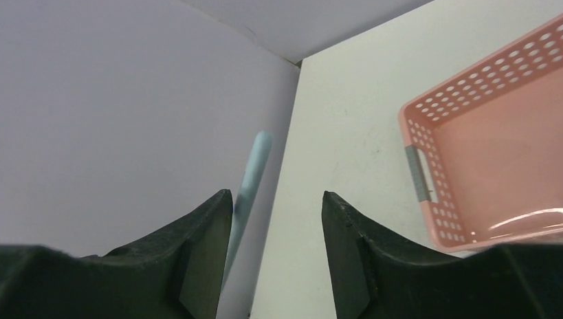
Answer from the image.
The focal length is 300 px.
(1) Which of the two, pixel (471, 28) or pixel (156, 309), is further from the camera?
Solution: Pixel (471, 28).
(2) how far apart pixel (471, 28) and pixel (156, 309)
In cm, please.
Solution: 57.6 cm.
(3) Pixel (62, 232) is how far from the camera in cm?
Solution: 53.1 cm.
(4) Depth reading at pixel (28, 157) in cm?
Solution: 50.8 cm.
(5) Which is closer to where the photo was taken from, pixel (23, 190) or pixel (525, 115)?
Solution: Pixel (525, 115).
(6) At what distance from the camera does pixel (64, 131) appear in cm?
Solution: 53.9 cm.
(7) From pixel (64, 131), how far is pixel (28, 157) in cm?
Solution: 6.8 cm.
